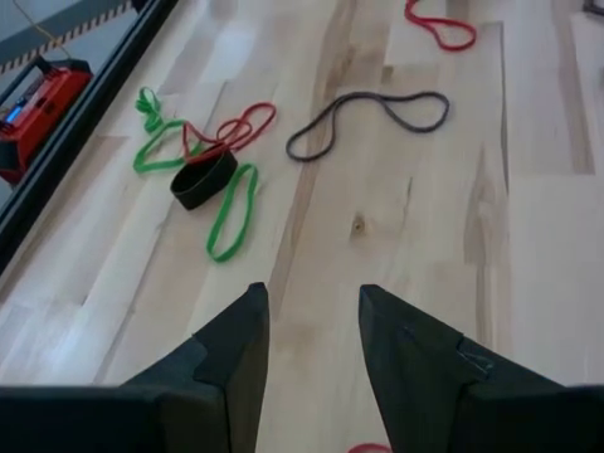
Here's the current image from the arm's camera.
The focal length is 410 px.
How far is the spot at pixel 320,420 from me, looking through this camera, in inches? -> 7.9 in
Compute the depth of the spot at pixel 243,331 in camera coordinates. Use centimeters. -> 7.7 cm
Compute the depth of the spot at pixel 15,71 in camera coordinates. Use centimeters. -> 247.3 cm
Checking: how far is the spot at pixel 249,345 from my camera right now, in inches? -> 2.9 in
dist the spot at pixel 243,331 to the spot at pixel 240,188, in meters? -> 0.230 m
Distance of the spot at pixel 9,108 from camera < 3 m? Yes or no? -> yes
